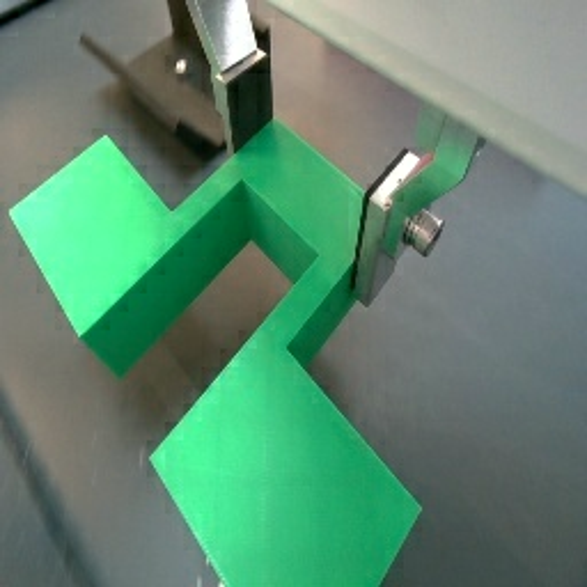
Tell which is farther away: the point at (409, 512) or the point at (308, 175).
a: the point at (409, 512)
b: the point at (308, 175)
b
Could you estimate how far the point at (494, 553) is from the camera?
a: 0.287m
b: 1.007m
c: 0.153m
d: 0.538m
c
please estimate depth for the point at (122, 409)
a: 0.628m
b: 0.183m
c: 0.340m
b
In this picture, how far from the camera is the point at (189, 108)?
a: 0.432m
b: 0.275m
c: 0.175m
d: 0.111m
b
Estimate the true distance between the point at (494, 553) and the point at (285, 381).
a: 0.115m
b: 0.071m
a
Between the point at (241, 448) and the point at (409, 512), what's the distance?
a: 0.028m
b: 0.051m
b
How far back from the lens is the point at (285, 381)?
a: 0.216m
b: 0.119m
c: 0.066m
b
